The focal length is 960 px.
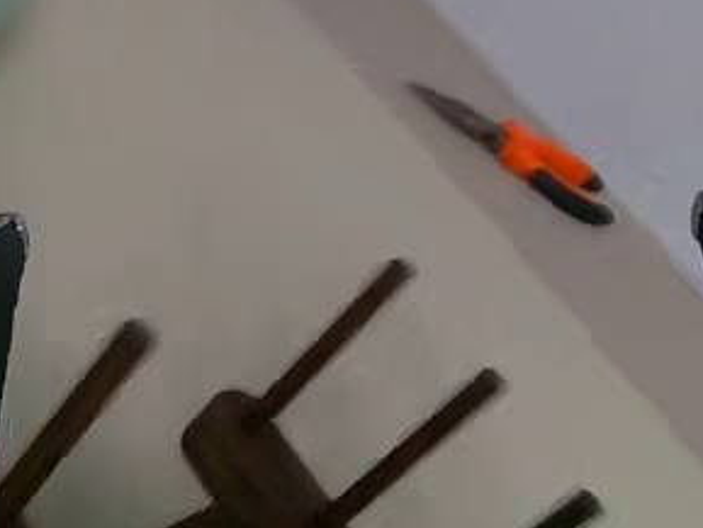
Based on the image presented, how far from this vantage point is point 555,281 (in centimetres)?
55.5

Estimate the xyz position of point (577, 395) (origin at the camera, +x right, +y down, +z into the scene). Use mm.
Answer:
(107, 62, 475)

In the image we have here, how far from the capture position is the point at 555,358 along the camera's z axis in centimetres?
48.7

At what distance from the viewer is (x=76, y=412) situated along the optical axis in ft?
0.61

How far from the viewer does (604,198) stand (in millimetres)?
695

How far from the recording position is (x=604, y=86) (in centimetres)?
68.4

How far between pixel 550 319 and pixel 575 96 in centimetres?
24.2

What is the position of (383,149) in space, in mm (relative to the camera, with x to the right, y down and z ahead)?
(17, -63, 524)

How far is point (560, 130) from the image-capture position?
705 mm

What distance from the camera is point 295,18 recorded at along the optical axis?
1.896 ft

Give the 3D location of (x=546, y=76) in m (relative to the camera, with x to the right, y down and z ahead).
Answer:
(0.141, -0.137, 0.704)

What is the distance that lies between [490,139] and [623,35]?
0.13 meters

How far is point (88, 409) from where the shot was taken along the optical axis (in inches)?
7.30

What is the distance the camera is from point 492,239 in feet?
1.75
